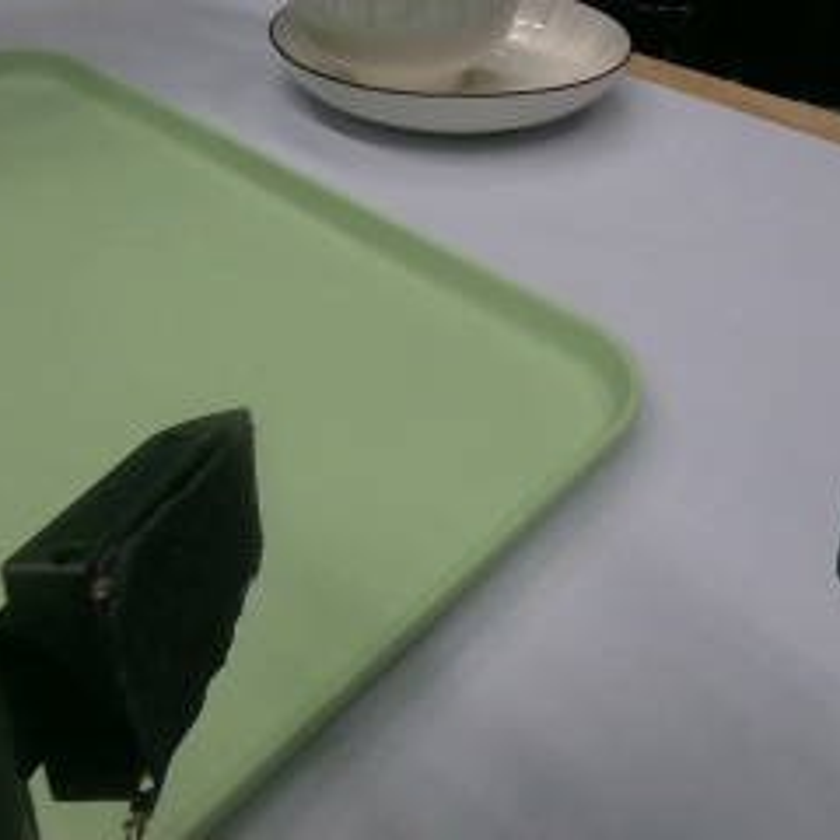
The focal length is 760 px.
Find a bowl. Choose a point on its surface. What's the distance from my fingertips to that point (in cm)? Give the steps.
Where the fingertips would meet: at (535, 463), depth ≈ 11.2 cm
Bowl: at (407, 43), depth ≈ 33.3 cm
Ahead = object depth - fingertip depth = 33.3 - 11.2 = 22.1 cm
Right of the fingertips ≈ -3.8 cm
Down from the fingertips ≈ -17.1 cm
Distance = sqrt(ahead^2 + right^2 + down^2) = sqrt(22.1^2 + (-3.8)^2 + (-17.1)^2) = 28.2 cm
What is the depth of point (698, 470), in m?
0.215
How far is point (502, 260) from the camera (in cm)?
28.8
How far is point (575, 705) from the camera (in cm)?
16.3
